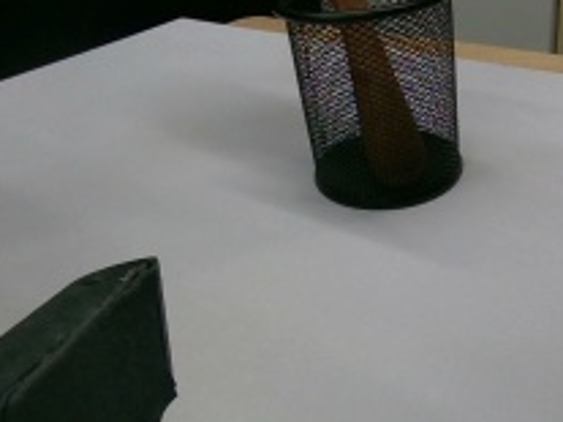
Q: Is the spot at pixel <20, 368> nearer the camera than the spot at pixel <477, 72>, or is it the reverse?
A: the spot at pixel <20, 368>
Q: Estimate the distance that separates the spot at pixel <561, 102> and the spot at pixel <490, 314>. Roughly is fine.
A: 22cm
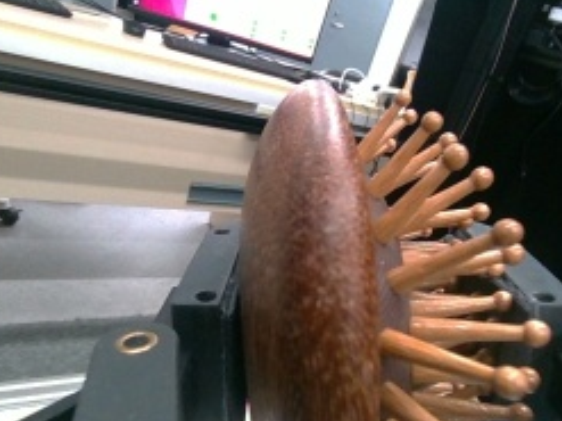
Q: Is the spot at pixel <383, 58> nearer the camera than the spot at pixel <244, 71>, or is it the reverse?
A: the spot at pixel <244, 71>
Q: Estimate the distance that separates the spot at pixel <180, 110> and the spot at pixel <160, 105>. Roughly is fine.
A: 4cm
